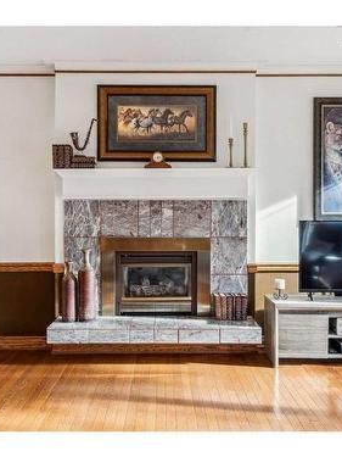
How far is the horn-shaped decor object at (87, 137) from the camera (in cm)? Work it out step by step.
Edges: (70, 138), (97, 120)
Real span ≈ 28.8 cm
Apparent span = √((97 - 70)² + (138 - 120)²) = 32 px
Focal length ≈ 490 px
Depth = focal length · real span / apparent span = 490 · 28.8 / 32 = 441.0 cm
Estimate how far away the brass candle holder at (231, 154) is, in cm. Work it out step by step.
Edges: (230, 137), (230, 167)
Real span ≈ 27.5 cm
Apparent span = 167 - 137 = 30 px
Depth = focal length · real span / apparent span = 490 · 27.5 / 30 = 449.2 cm
